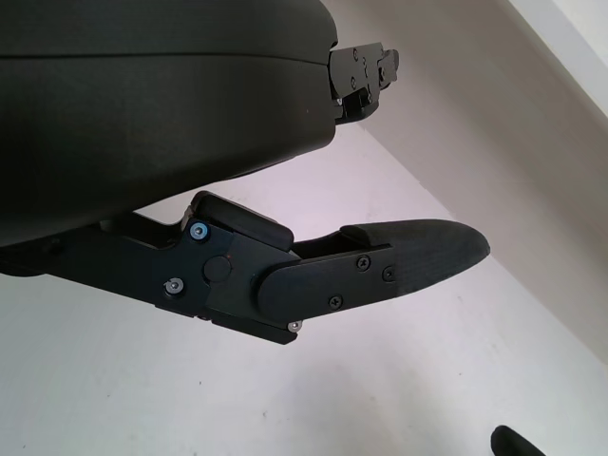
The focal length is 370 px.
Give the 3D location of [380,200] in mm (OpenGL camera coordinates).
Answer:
(79, 24, -382)

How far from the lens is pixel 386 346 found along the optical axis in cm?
27.2

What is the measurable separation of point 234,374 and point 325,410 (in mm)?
62

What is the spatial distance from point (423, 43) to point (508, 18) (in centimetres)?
9.7

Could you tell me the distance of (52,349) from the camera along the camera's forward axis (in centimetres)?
15.6

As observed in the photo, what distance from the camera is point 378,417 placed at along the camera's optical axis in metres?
0.238

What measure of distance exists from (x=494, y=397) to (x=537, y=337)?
5.44 inches

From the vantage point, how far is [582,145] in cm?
47.4

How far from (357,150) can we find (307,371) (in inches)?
9.88

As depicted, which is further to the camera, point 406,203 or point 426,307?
point 406,203

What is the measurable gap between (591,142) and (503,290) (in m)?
0.229

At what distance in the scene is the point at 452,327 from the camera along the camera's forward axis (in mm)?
332

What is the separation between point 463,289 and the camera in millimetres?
371

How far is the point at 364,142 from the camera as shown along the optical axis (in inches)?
16.46

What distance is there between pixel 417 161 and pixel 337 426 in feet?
1.281

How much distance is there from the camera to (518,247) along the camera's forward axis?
55.9 centimetres

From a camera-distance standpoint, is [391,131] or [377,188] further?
[391,131]

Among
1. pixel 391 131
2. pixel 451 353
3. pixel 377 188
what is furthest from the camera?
pixel 391 131

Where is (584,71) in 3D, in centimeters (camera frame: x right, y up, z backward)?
(28.7, 15.6, -37.6)

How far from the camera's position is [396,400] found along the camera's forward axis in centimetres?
25.4

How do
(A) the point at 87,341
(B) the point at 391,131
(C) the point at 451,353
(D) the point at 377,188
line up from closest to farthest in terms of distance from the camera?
(A) the point at 87,341
(C) the point at 451,353
(D) the point at 377,188
(B) the point at 391,131

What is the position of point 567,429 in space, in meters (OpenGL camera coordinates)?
(0.262, -0.203, -0.366)

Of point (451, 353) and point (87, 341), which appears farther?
point (451, 353)
